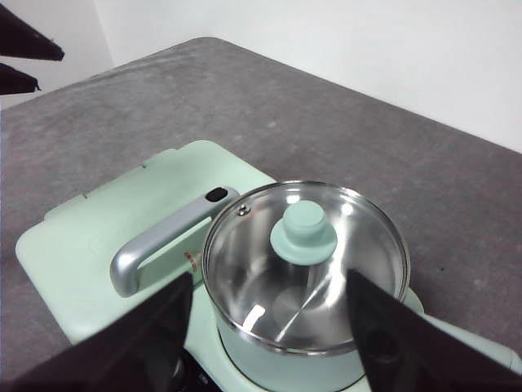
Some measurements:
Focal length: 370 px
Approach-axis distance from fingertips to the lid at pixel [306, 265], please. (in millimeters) 117
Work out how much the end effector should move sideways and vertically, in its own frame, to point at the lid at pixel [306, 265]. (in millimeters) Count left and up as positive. (-26, -66)
